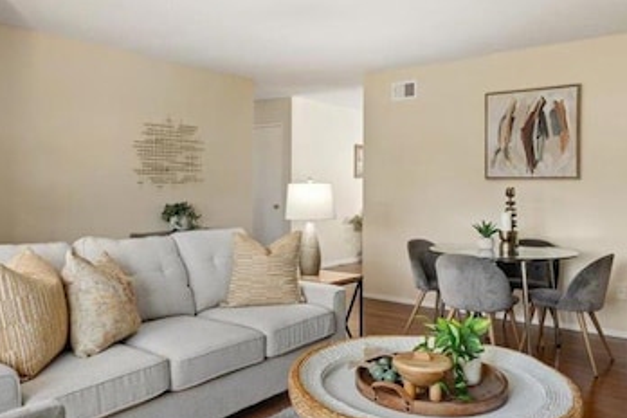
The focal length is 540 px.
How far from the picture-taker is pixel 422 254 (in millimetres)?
4273

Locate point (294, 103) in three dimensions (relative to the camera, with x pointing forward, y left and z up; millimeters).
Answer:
(7329, 259, 1434)

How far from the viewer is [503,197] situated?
15.7ft

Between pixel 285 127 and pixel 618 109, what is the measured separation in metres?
4.17

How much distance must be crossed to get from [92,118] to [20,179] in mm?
780

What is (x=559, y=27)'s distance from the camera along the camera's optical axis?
399 cm

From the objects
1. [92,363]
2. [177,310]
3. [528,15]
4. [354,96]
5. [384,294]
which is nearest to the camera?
[92,363]

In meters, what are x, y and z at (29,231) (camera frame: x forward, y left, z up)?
(4.24, 2.22, -0.17)

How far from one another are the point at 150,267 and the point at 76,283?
572mm

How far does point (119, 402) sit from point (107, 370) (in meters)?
0.13

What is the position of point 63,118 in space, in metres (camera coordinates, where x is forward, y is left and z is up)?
(4.39, 2.03, 0.74)

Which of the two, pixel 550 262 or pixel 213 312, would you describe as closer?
pixel 213 312

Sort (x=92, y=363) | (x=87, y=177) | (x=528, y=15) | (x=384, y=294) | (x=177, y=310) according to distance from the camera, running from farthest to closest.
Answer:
(x=384, y=294) → (x=87, y=177) → (x=528, y=15) → (x=177, y=310) → (x=92, y=363)

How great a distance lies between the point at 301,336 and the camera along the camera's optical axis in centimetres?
294

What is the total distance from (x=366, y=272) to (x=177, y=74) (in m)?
2.77

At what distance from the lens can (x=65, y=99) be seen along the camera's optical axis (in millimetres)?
4398

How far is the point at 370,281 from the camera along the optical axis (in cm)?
571

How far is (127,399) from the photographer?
2.13 meters

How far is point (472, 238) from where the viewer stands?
5.01 metres

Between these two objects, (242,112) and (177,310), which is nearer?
(177,310)

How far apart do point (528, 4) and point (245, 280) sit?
251 centimetres

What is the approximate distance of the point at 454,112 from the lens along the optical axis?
5.05 meters
